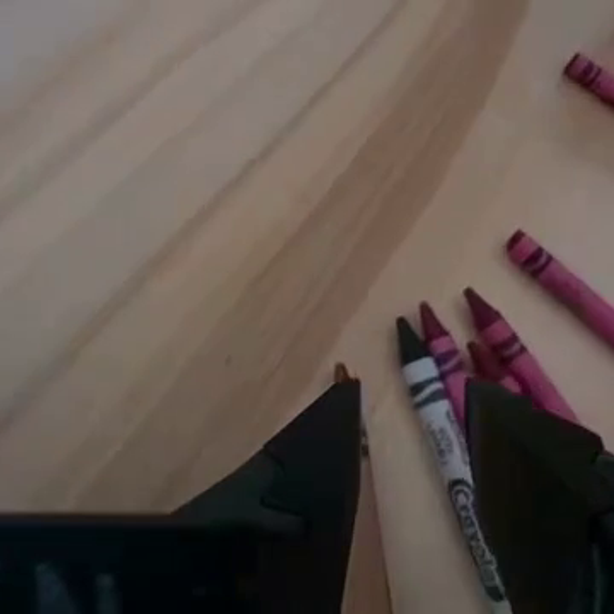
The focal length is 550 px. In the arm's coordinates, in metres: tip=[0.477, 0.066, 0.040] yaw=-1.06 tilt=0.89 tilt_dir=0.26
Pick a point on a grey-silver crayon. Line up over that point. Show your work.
Grey-silver crayon: at (446, 464)
Going straight down, the gripper lands at: (371, 454)
Error right in the image ≈ 0.020 m
Error up in the image ≈ -0.002 m
Image right, in the arm's axes = (cos(yaw), sin(yaw)) = (cos(-1.06), sin(-1.06)) = (0.489, -0.872)
Image up, in the arm's axes = (-sin(yaw), cos(yaw)) = (0.872, 0.489)
Move = error right · image right + error up · image up = 0.020 · (0.489, -0.872) + (-0.002) · (0.872, 0.489) = (0.008, -0.018) m
Goal = tip + move = (0.477, 0.066) + (0.008, -0.018) = (0.485, 0.048) m
Length of the move = √(0.008² + (-0.018)²) = 0.01970 m
Lined up before the move (within 0.02 m)? 0.01970 < 0.02, so yes
